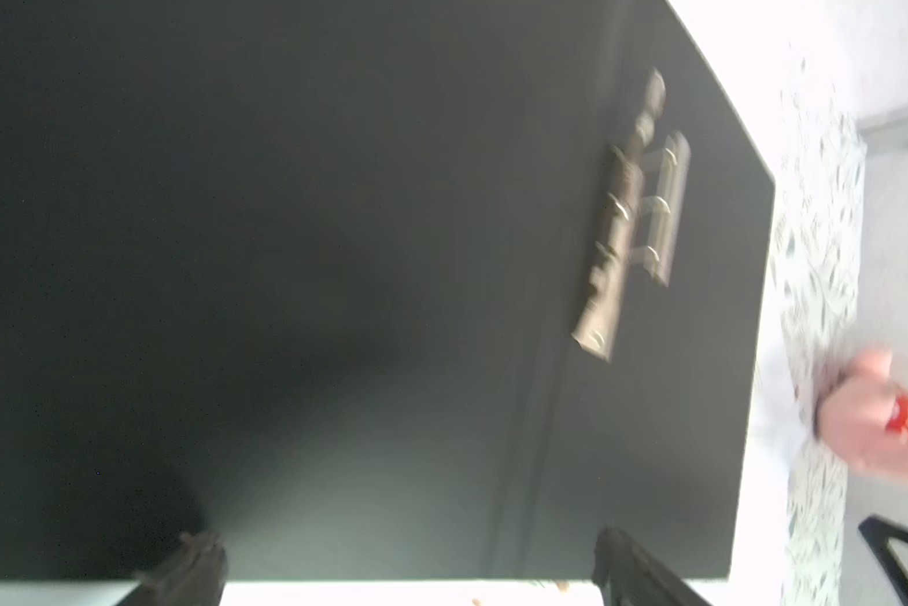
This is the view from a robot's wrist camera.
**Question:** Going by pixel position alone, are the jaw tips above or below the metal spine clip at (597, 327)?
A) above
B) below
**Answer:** B

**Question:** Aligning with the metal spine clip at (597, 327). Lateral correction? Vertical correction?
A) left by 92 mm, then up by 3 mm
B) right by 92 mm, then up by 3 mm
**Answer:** B

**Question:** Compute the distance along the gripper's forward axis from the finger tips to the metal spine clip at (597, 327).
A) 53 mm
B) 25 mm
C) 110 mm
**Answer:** C

